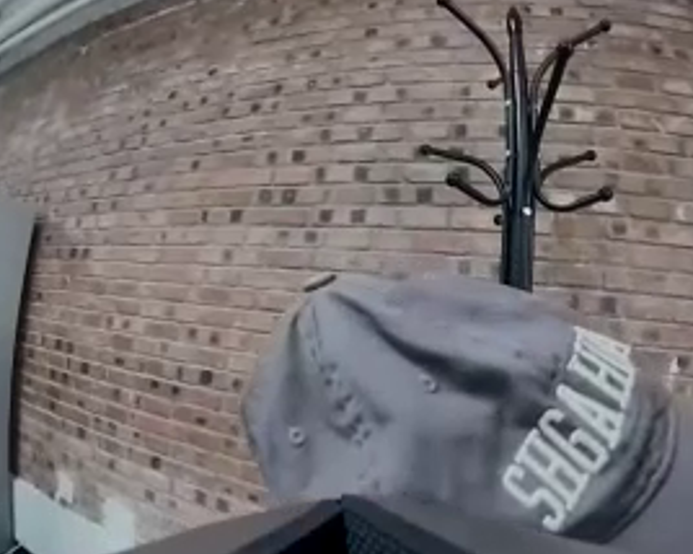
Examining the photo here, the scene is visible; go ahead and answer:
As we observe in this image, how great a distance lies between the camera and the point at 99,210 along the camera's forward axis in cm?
130.8

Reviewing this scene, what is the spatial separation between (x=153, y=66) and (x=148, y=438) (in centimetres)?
138.8

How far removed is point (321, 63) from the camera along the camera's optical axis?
3.739ft

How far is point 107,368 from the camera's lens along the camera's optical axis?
46.30 inches

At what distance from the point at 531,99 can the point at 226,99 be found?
38.60 inches

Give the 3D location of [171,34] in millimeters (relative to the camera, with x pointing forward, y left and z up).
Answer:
(1380, 700, 989)

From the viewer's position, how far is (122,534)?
1057mm

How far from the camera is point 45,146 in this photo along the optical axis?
1518 mm

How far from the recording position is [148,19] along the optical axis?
4.779ft

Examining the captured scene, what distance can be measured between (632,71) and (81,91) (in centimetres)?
209.5

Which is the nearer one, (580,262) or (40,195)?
(580,262)

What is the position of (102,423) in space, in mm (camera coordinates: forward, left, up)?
(1148, 838, -490)

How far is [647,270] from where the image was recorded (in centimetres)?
78.8

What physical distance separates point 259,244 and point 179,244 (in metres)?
0.290

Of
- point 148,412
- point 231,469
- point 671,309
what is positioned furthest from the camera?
point 148,412

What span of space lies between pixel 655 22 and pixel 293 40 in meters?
1.127

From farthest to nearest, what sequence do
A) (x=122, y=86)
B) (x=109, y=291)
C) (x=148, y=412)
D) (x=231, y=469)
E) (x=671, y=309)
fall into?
(x=122, y=86), (x=109, y=291), (x=148, y=412), (x=231, y=469), (x=671, y=309)

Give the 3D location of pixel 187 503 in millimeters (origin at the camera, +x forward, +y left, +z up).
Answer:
(1010, 480, -675)

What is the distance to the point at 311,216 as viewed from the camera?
1.054 metres

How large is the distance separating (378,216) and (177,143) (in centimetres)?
76.7

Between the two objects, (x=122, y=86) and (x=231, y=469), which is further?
(x=122, y=86)

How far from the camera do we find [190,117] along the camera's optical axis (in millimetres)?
1252
